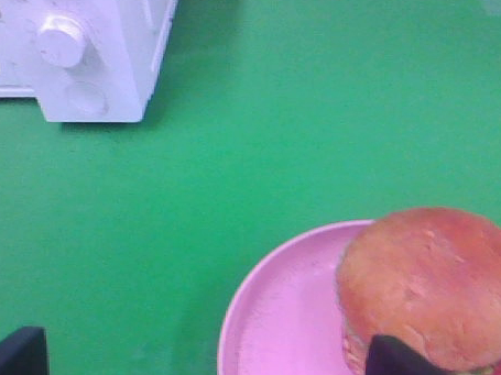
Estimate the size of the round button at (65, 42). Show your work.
True size ≈ 3.7 cm
Edges: (38, 32), (85, 50)
Size in the image = √((85 - 38)² + (50 - 32)²) = 50 px
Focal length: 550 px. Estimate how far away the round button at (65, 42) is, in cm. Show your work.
Distance from the camera = focal length × true size / size in the image = 550 × 3.7 / 50 = 40.7 cm
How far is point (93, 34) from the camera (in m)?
0.436
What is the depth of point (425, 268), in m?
0.276
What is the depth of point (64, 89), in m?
0.484
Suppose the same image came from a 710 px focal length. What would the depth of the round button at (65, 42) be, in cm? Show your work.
Distance from the camera = focal length × true size / size in the image = 710 × 3.7 / 50 = 52.5 cm
